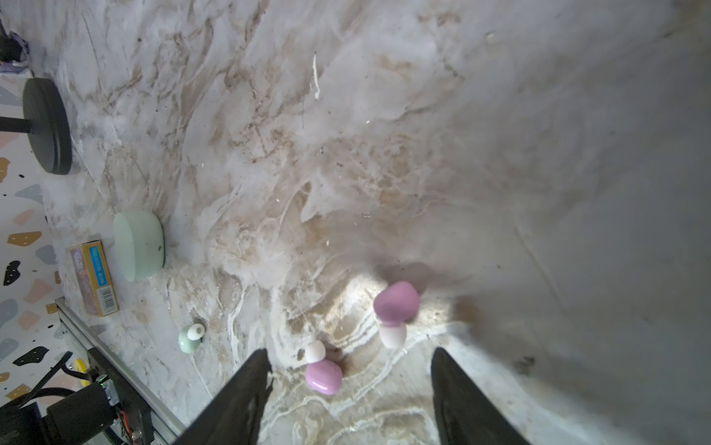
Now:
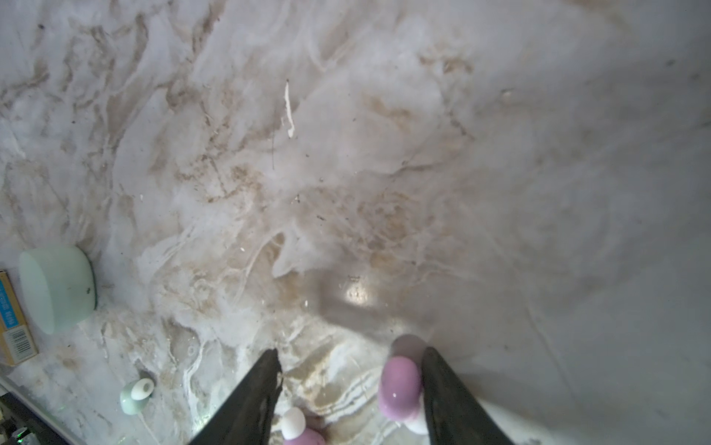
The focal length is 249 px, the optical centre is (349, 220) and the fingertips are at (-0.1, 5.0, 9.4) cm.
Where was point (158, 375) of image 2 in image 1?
[208, 320]
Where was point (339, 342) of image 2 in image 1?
[354, 275]
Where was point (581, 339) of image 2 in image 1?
[567, 252]
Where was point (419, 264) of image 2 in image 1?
[420, 196]
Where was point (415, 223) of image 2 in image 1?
[416, 159]
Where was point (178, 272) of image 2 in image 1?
[227, 226]
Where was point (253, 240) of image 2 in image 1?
[286, 191]
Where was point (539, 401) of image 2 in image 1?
[531, 317]
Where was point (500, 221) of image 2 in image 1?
[489, 149]
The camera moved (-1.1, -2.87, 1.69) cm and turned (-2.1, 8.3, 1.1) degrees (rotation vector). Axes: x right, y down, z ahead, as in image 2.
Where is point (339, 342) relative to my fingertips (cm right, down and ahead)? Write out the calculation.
In image 1: (354, 275)
Lens distortion: small
Corrected for the turn = (354, 275) rotated by (2.1, -8.3, -1.1) degrees = (319, 266)
Shift in y = 266 - 342 = -76 px
Pixels from centre = 266 - 220 = 46 px
Depth = (focal length * move down - pixels from centre * move ahead) / shift = (249 * (-2.87) - 46 * 1.69) / (-76) = (-714.63 - 77.74) / (-76) = -792.37 / (-76) = 10.4 cm
Right of the camera ≈ -0.4 cm
Down from the camera ≈ 4.8 cm
Offset = (right, down, depth) - fingertips = (-0.4, 4.8, 10.4) - (-0.1, 5.0, 9.4) = (-0.3, -0.2, 1.0) cm
Would closing now pinch that exact spot? maybe
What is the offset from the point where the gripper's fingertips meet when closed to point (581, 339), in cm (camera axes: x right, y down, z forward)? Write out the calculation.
In image 1: (567, 252)
Lens distortion: small
Corrected for the turn = (567, 252) rotated by (2.1, -8.3, -1.1) degrees = (510, 237)
Shift in y = 237 - 339 = -102 px
Pixels from centre = 237 - 220 = 17 px
Depth = (focal length * move down - pixels from centre * move ahead) / shift = (249 * (-2.87) - 17 * 1.69) / (-102) = (-714.63 - 28.73) / (-102) = -743.36 / (-102) = 7.3 cm
Right of the camera ≈ 6.8 cm
Down from the camera ≈ 3.3 cm
Offset = (right, down, depth) - fingertips = (6.8, 3.3, 7.3) - (-0.1, 5.0, 9.4) = (6.9, -1.7, -2.1) cm
Would closing now pinch that exact spot? no
